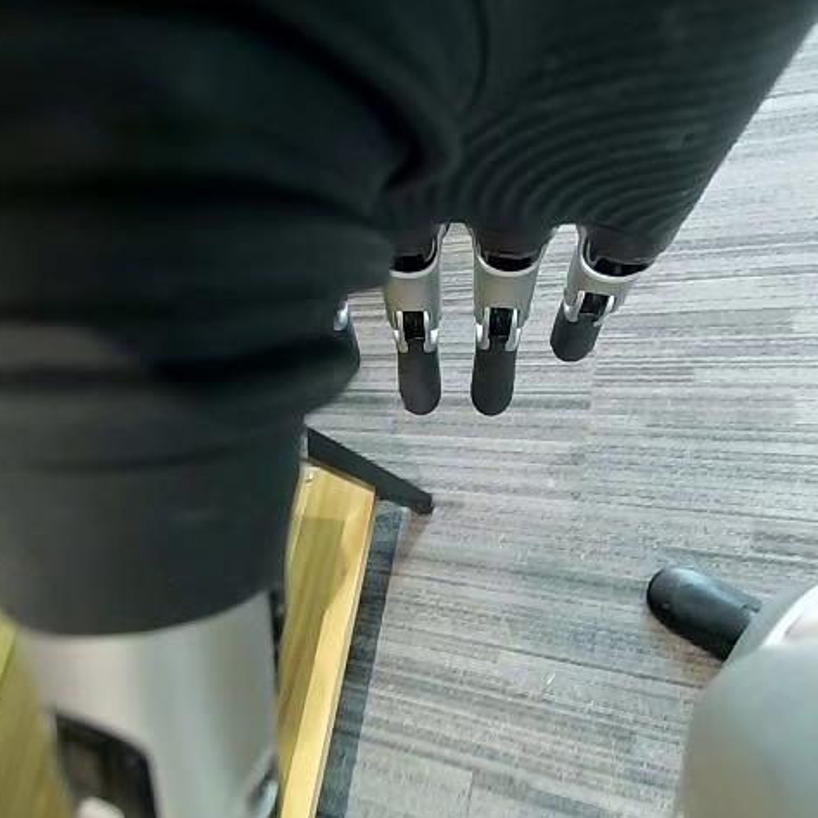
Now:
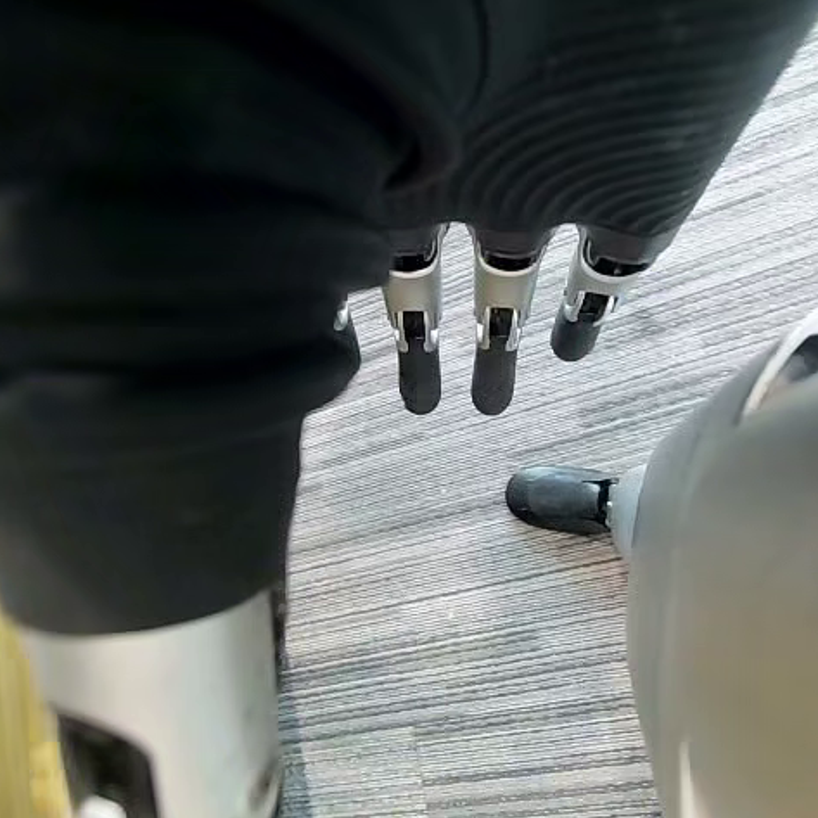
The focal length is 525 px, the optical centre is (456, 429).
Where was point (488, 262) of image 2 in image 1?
on the gripper
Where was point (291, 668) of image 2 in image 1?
[375, 664]
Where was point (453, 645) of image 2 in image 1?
[542, 712]
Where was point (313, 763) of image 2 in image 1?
[364, 765]
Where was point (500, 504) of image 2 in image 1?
[637, 592]
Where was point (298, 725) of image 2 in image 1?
[362, 722]
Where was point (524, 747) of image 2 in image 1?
out of view
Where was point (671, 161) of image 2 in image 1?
on the gripper
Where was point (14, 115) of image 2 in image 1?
on the gripper
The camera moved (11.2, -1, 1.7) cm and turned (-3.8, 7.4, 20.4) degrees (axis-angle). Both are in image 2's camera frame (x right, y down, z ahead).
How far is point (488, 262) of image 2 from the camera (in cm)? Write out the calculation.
In image 1: it moves with the camera, so can't triangulate
Depth by eye ~ 12.3 cm
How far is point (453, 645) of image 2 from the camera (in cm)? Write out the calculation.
In image 1: (542, 712)
Lens distortion: small
Without the rotation = (542, 712) rotated by (3.8, -7.4, -20.4) degrees = (555, 630)
Disparity in x = 555 - 453 = 102 px
Pixels from centre = 555 - 456 = 99 px
Depth = (focal length * move right - pixels from centre * move ahead) / disparity = (525 * 11.2 - 99 * 1.7) / 102 = (5880 - 168.3) / 102 = 5711.7 / 102 = 56.0 cm
